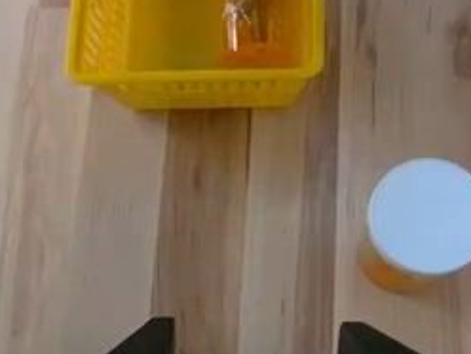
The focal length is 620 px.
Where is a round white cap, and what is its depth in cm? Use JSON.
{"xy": [430, 206], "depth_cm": 23.2}
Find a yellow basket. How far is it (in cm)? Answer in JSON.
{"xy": [225, 86], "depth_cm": 28.0}
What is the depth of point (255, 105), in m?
0.316
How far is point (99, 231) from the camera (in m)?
0.315
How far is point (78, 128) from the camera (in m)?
0.330
